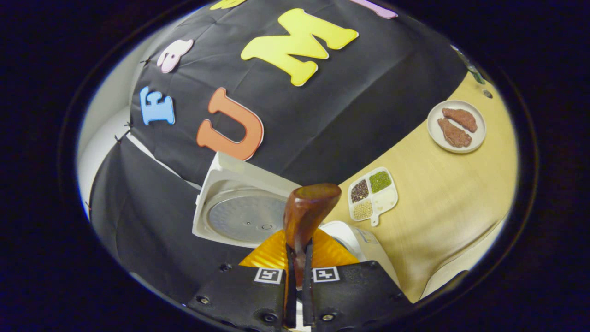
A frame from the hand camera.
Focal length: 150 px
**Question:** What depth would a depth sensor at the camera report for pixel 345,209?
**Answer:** approximately 483mm

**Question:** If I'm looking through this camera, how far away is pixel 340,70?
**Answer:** approximately 380mm

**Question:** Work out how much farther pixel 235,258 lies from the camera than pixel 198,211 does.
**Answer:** approximately 494mm

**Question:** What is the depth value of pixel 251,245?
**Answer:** approximately 300mm

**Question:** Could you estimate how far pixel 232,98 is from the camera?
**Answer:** approximately 472mm

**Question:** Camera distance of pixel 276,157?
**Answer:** approximately 593mm

